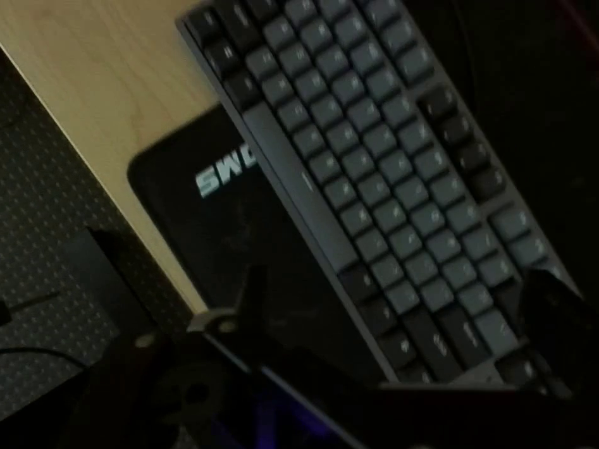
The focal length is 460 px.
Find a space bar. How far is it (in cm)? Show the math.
Location: (274, 144)
Opposite edges: (252, 108), (347, 266)
Span in pixels = √((347 − 252)² + (266 − 108)²) = 184 px
Physical span ≈ 11.7 cm
Distance from the camera = focal length × physical span ÷ span in pixels = 460 × 11.7 ÷ 184 = 29.2 cm
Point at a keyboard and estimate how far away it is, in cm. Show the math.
Location: (347, 109)
Opposite edges: (304, 238), (481, 131)
Span in pixels = √((481 − 304)² + (238 − 131)²) = 207 px
Physical span ≈ 12.9 cm
Distance from the camera = focal length × physical span ÷ span in pixels = 460 × 12.9 ÷ 207 = 28.7 cm
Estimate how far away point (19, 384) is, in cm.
108.3
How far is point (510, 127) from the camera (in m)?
0.33
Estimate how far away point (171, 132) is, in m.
0.32
